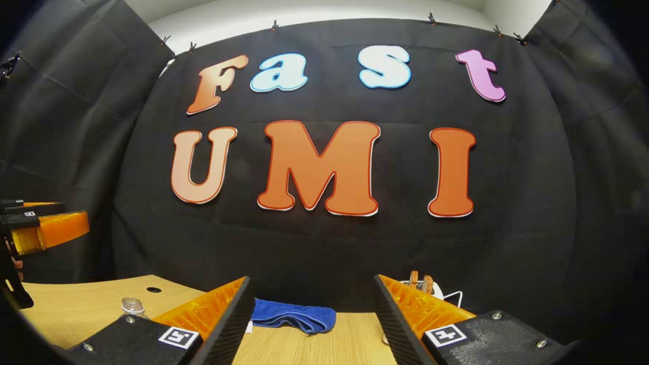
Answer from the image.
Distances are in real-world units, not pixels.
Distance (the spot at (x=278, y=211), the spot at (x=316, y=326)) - 39.2 cm
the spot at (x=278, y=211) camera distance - 67.7 cm
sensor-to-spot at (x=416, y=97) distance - 65.2 cm
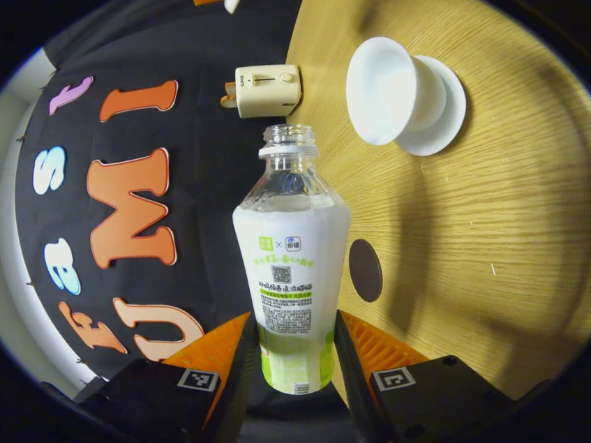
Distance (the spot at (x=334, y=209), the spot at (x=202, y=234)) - 57.1 cm
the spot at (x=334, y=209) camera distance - 9.4 cm
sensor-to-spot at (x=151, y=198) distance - 54.5 cm
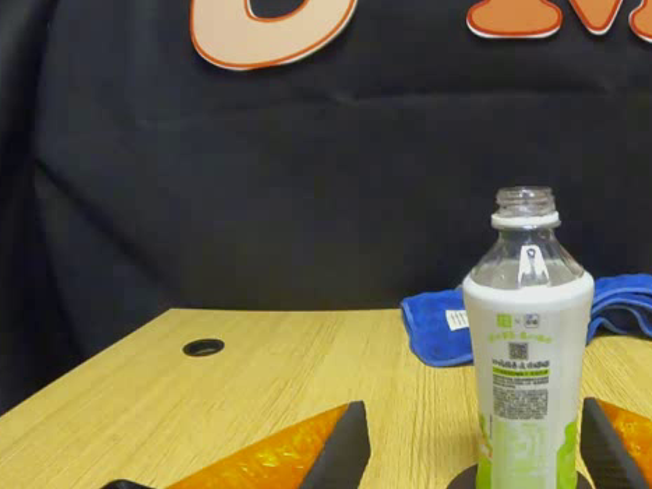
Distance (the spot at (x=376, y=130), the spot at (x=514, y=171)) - 18.9 cm
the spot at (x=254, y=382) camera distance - 45.0 cm
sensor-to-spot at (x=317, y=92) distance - 56.2 cm
